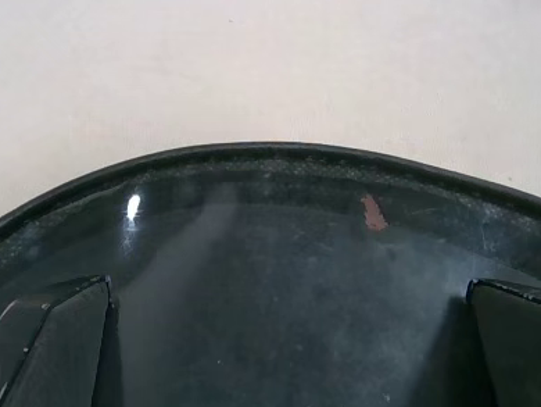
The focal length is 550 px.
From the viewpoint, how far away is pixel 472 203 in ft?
0.380

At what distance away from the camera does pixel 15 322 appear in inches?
2.87

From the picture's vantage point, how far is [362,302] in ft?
0.346

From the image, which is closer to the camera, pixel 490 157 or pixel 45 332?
pixel 45 332

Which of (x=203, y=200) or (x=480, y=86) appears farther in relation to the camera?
(x=480, y=86)

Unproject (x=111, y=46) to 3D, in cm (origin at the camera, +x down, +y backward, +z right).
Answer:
(-4.7, -16.6, -4.8)

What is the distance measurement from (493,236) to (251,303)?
0.052 metres

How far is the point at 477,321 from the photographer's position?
0.102m

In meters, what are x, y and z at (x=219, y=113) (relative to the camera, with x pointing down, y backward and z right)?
(-0.024, -0.150, -0.014)

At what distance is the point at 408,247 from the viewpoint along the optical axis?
0.370 ft

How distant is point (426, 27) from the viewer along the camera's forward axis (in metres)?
0.177

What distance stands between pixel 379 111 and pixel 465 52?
40 mm

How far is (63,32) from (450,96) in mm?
116

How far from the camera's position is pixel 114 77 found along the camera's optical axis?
0.158m

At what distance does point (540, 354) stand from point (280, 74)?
0.107 m

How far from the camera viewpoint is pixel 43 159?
0.447 ft

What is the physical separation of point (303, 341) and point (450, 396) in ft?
0.091

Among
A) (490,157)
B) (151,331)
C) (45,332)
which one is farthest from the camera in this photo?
(490,157)

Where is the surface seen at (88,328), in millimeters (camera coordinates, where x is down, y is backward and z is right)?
(21, -90, -31)

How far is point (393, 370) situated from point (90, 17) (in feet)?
0.464

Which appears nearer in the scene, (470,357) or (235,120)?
(470,357)

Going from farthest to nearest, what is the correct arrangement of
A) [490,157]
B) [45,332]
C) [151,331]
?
1. [490,157]
2. [151,331]
3. [45,332]

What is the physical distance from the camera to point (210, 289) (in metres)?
0.103
